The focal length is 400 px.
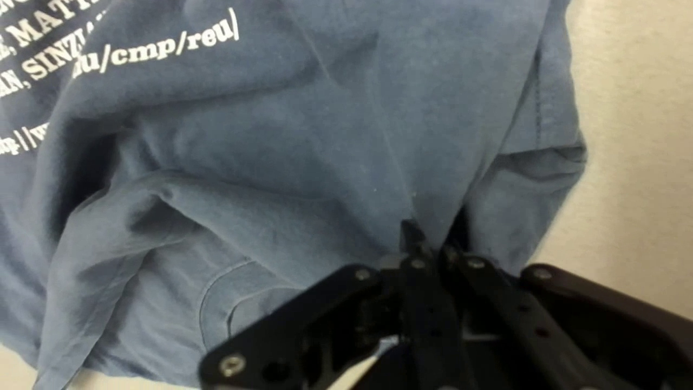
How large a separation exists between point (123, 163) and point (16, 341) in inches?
7.92

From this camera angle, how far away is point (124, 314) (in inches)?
10.97

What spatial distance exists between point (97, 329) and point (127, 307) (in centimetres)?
2.1

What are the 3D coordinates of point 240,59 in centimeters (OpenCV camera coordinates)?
(-4.8, -6.1, 17.7)

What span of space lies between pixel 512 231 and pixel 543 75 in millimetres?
64

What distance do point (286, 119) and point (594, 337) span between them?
14.9cm

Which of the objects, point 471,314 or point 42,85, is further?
point 42,85

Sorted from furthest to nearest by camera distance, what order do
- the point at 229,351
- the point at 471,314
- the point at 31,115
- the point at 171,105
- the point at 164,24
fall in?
the point at 31,115, the point at 171,105, the point at 164,24, the point at 471,314, the point at 229,351

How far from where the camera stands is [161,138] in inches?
8.34

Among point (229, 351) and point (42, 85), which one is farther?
point (42, 85)

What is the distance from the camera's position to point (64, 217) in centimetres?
22.5

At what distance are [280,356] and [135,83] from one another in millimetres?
149

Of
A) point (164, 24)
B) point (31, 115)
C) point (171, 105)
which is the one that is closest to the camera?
point (164, 24)

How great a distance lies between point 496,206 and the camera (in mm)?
164

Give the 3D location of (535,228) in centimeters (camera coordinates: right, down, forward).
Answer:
(7.8, 1.3, 16.6)

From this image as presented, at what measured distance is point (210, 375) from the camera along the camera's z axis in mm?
82

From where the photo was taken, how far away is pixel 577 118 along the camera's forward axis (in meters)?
0.147

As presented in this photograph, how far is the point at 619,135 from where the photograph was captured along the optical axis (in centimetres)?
17.3

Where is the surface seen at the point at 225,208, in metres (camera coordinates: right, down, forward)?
(-0.057, 0.006, 0.184)

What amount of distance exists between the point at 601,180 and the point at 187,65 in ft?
0.641

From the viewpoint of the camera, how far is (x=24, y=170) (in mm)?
244

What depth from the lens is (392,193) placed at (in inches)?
7.19

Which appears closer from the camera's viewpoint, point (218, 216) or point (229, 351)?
point (229, 351)
